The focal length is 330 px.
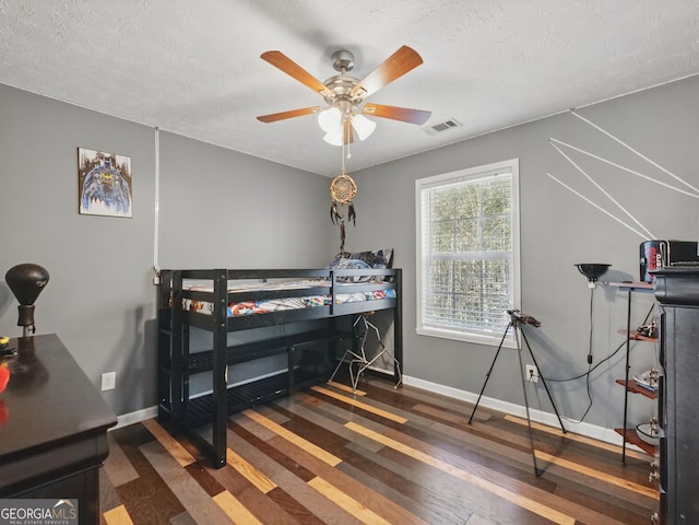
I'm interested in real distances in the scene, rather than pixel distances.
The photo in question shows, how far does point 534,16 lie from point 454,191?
5.36 ft

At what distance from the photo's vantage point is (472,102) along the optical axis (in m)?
2.26

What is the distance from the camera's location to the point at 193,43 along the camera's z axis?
1.66 meters

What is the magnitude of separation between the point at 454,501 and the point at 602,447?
4.02ft

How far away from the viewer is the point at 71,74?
1.92m

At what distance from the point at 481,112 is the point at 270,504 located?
110 inches

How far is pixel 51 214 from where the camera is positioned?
2166mm

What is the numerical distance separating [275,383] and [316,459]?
3.85 feet

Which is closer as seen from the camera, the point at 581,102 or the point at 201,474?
the point at 201,474

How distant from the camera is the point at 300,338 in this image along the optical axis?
11.0 feet

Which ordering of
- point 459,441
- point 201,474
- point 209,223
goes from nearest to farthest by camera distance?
point 201,474 < point 459,441 < point 209,223

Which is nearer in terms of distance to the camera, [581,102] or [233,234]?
[581,102]

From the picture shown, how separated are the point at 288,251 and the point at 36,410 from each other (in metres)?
2.93

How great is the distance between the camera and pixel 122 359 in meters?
2.46

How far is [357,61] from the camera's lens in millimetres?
1806

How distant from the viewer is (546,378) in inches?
96.9

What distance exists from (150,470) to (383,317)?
2330 mm

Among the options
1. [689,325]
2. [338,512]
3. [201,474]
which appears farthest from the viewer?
[201,474]

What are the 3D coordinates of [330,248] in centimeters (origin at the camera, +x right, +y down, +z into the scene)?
(-24, -17, 412)

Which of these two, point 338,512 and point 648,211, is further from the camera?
point 648,211

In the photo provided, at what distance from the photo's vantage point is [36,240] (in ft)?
6.92

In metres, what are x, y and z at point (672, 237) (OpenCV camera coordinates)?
(1.98, -0.15, 1.99)

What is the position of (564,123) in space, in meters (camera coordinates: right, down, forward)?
(1.58, -1.02, 2.39)
